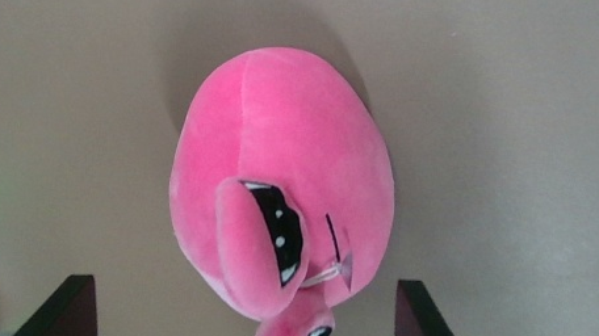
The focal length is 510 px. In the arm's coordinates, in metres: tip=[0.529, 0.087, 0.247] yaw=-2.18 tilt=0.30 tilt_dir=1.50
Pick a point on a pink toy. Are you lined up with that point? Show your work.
Pink toy: at (281, 185)
Where the gripper would land: (313, 186)
Error right in the image ≈ -0.015 m
Error up in the image ≈ 0.003 m
Image right, in the arm's axes = (cos(yaw), sin(yaw)) = (cos(-2.18), sin(-2.18)) = (-0.572, -0.820)
Image up, in the arm's axes = (-sin(yaw), cos(yaw)) = (0.820, -0.572)
Move = error right × image right + error up × image up = -0.015 × (-0.572, -0.820) + 0.003 × (0.820, -0.572) = (0.011, 0.011) m
Target = tip + move = (0.529, 0.087) + (0.011, 0.011) = (0.540, 0.098) m
Length of the move = √(0.011² + 0.011²) = 0.016 m
Lined up (within 0.02 m)? 0.016 < 0.02, so yes
